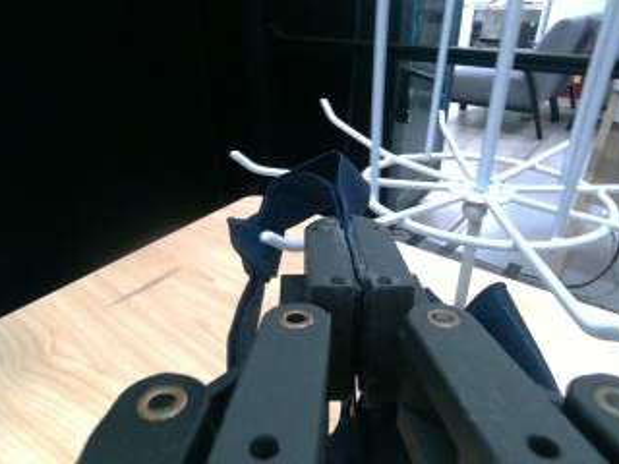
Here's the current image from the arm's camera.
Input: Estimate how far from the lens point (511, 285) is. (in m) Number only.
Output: 0.446
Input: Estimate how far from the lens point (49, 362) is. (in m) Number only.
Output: 0.366
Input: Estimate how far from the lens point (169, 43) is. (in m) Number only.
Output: 1.144
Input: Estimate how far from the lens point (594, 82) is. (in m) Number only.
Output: 0.113
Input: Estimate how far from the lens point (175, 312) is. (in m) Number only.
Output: 0.420
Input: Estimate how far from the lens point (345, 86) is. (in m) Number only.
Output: 1.275
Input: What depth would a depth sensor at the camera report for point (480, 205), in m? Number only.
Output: 0.169
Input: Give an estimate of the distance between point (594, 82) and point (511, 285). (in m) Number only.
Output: 0.374
